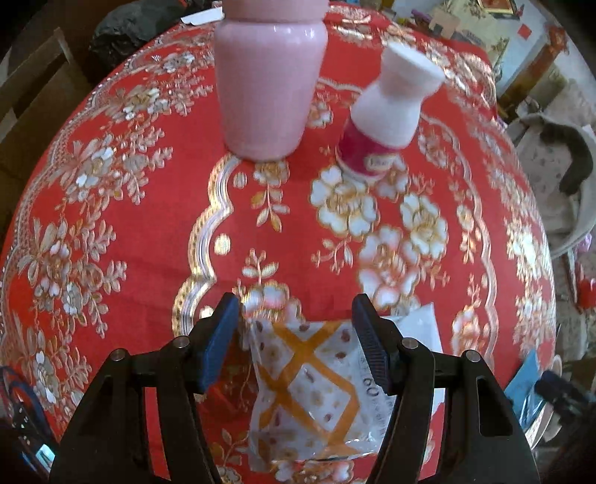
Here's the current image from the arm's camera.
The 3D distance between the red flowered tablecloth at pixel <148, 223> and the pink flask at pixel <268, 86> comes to 4.7 in.
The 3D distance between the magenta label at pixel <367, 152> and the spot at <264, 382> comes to 6.2 in.
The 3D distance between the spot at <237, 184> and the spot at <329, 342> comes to 4.8 in.
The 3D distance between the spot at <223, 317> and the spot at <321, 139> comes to 6.5 in.
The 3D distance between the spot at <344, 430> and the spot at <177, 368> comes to 3.3 in.
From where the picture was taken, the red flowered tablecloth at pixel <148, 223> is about 5.5 in away.
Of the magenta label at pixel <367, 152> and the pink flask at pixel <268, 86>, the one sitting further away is the magenta label.
